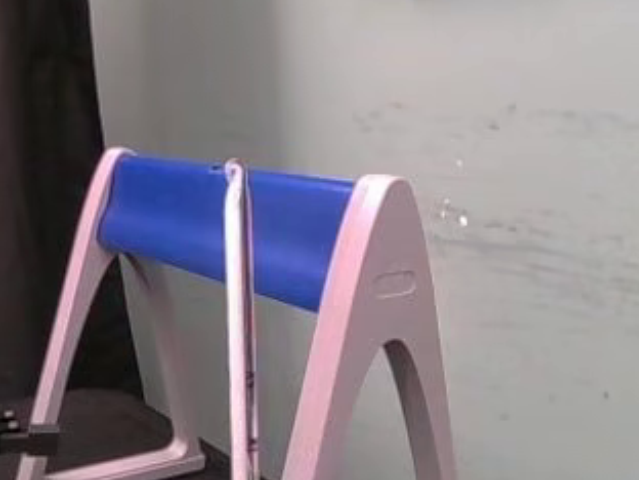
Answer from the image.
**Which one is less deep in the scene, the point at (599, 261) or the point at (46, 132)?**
The point at (599, 261)

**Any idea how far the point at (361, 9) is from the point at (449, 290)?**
33.1 centimetres

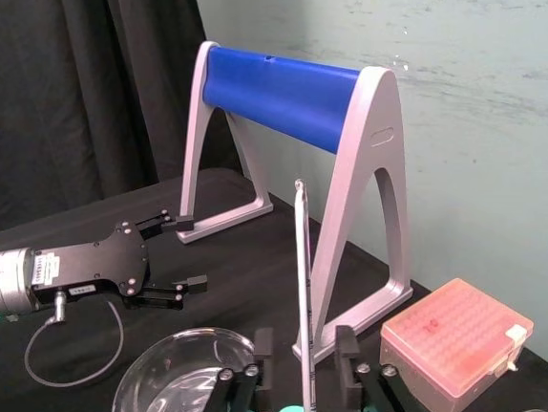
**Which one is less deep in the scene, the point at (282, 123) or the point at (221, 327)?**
The point at (282, 123)

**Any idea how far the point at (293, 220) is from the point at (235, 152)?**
65.4 centimetres

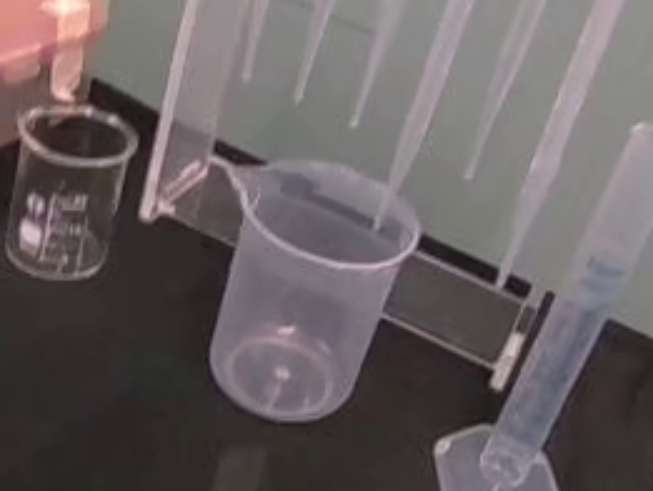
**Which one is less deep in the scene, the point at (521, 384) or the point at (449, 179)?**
The point at (521, 384)

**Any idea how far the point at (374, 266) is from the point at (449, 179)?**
39.0 centimetres

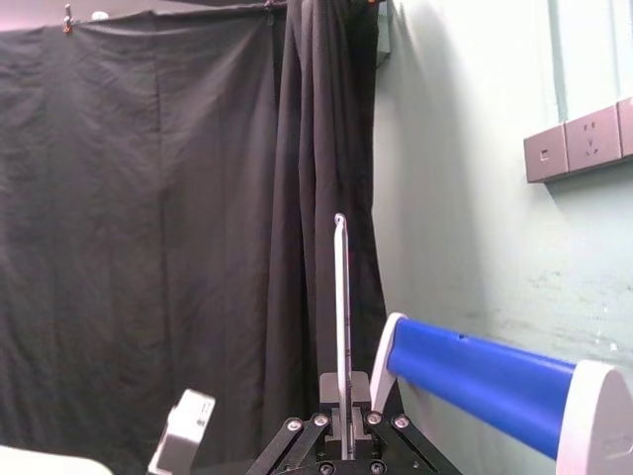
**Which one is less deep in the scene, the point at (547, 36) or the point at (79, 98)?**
The point at (547, 36)

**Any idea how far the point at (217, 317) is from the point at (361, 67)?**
87.8 centimetres

